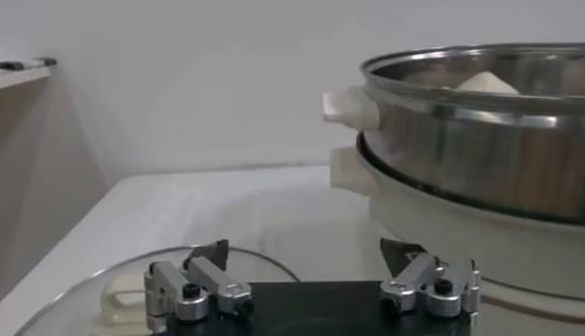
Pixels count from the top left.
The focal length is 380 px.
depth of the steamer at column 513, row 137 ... 21.5 centimeters
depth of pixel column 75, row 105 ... 65.8 centimeters
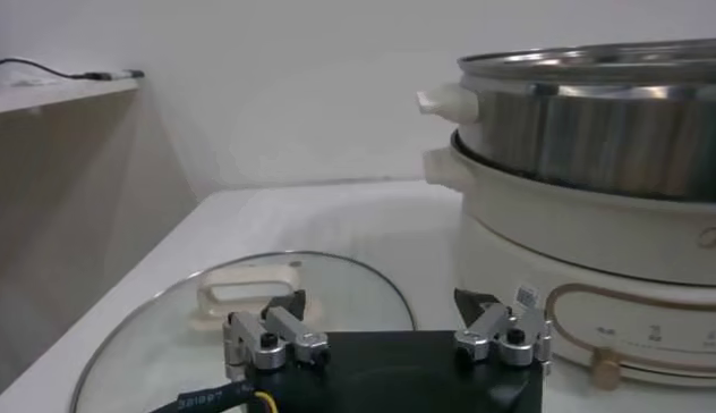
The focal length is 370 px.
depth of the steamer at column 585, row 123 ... 21.3 centimeters
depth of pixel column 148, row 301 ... 39.7 centimeters
